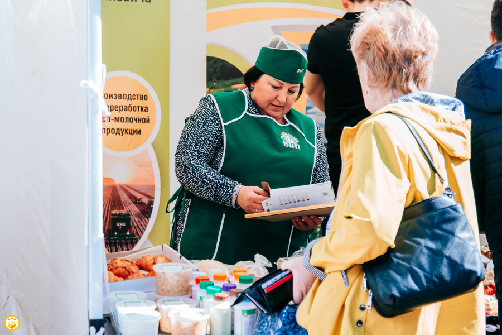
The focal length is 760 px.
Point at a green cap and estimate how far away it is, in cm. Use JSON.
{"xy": [282, 64], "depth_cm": 300.0}
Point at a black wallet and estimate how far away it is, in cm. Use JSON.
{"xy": [270, 292], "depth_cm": 196.6}
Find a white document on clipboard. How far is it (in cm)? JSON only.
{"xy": [298, 196], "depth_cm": 263.5}
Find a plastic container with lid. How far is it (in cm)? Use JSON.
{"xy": [126, 296], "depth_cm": 219.6}
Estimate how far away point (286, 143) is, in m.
3.06
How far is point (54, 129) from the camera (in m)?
2.21
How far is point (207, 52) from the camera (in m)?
3.85
